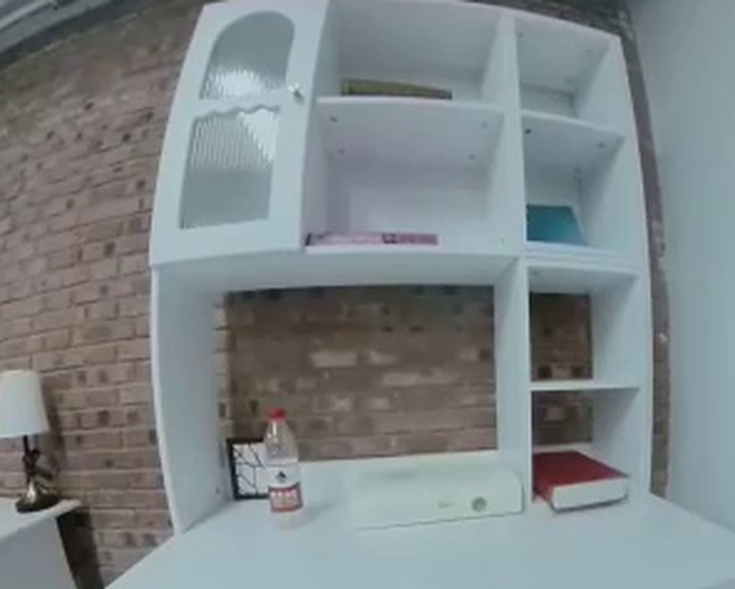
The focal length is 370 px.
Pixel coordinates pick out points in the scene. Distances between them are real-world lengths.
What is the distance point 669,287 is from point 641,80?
819mm

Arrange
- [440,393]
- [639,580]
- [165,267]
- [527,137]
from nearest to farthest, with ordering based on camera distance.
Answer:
[639,580] < [165,267] < [527,137] < [440,393]

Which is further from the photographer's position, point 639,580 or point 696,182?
point 696,182

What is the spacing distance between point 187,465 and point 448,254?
679 mm

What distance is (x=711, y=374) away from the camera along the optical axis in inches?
29.02

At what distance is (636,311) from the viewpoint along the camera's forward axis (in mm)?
673

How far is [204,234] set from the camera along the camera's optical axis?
29.43 inches

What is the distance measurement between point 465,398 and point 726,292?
0.79 metres

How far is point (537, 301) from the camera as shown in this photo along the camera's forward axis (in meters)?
0.98

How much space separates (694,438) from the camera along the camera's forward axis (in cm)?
75.8

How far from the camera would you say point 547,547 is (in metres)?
0.43

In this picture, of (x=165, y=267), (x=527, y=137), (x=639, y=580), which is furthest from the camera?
(x=527, y=137)

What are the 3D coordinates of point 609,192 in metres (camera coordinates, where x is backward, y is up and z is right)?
(-0.820, 0.287, 0.563)

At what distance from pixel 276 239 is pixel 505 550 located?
660 millimetres

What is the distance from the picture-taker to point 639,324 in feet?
2.17

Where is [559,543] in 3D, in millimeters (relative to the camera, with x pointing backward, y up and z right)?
(-438, -379, 284)

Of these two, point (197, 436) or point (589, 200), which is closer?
point (197, 436)

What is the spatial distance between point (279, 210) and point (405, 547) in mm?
630

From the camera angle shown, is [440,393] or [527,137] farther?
[440,393]

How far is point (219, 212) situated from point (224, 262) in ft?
0.30

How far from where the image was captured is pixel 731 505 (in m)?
0.56

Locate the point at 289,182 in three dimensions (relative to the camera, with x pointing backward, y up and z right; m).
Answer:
(-0.746, 0.207, -0.146)

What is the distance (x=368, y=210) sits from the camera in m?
1.01
